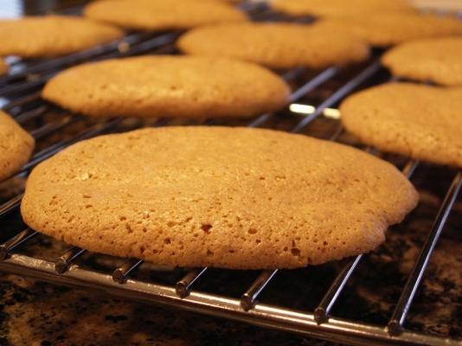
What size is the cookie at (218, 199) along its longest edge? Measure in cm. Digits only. 8.0
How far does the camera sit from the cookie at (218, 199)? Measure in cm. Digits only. 22.1
